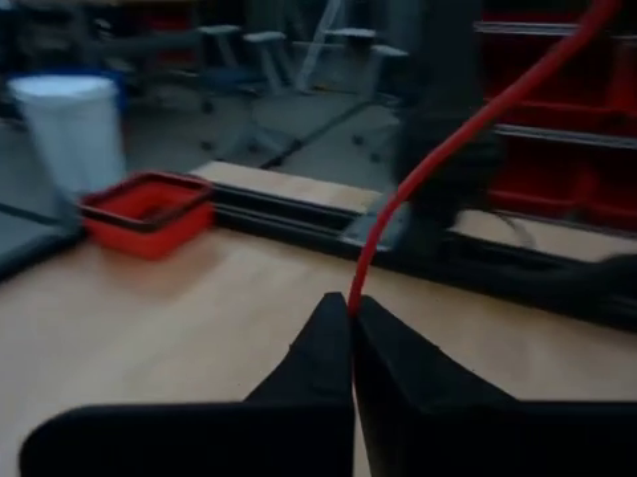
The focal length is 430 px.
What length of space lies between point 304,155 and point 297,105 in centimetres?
129.1

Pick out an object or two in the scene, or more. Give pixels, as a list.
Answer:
- thin red wire (421,172)

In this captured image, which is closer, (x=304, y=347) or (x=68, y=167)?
(x=304, y=347)

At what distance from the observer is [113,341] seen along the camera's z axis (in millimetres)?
353

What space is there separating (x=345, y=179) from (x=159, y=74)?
214.6 cm

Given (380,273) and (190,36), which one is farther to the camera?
(190,36)

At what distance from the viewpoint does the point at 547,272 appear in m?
0.39

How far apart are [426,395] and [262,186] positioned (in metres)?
0.58

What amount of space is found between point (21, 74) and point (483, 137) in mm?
3945

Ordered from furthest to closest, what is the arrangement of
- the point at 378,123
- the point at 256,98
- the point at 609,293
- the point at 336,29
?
the point at 336,29 > the point at 378,123 > the point at 256,98 > the point at 609,293

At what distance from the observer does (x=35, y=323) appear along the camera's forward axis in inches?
14.54

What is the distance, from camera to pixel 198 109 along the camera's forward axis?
4178 millimetres

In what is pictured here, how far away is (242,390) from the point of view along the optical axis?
0.31m

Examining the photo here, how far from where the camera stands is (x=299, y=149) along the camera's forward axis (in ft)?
10.61

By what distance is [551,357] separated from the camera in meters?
0.34

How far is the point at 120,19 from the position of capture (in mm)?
3281

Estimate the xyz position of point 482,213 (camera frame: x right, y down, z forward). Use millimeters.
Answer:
(206, -31, 541)

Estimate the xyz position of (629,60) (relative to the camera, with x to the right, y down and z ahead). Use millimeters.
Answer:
(1040, -596, 1429)
